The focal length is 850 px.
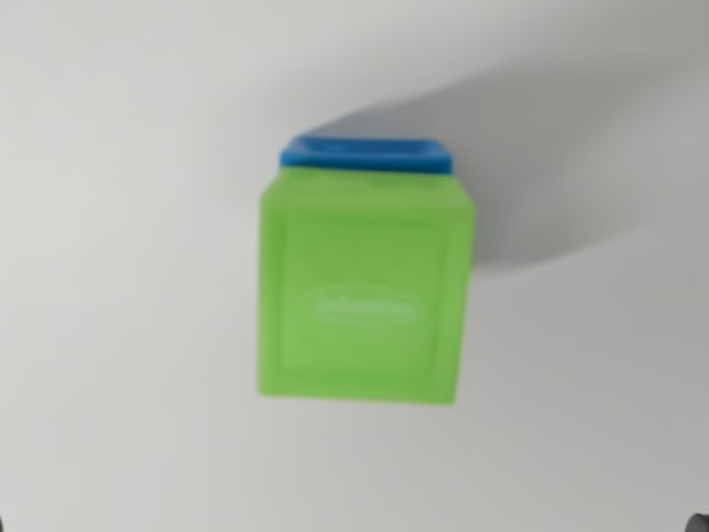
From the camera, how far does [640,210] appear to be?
12.36 inches

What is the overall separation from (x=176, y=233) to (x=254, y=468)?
0.100 metres

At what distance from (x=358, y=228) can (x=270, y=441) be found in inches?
5.97

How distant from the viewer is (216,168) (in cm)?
31.2

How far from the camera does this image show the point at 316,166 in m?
0.263

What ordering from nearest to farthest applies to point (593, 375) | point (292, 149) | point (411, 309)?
point (411, 309) → point (292, 149) → point (593, 375)

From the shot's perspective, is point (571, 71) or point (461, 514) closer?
point (571, 71)

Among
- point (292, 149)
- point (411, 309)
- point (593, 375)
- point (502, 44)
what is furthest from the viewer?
point (593, 375)

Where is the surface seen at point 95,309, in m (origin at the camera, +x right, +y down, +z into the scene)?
(-0.099, 0.017, 0.326)

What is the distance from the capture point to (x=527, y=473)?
0.341 m

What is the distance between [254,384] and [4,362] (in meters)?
0.097

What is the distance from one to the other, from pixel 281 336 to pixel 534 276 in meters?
0.133

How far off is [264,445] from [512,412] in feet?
0.326

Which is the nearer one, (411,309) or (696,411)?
(411,309)

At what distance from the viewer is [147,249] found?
0.320m

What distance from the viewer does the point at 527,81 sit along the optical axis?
11.93 inches

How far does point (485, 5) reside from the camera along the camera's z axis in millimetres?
297

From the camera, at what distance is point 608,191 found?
31.2cm

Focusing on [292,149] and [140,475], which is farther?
[140,475]

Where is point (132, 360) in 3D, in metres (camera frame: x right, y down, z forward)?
(-0.086, 0.037, 0.331)

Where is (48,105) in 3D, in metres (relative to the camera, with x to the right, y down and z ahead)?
(-0.108, -0.056, 0.307)

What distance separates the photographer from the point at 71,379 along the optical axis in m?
0.333

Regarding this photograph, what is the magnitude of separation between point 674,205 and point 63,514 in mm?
268
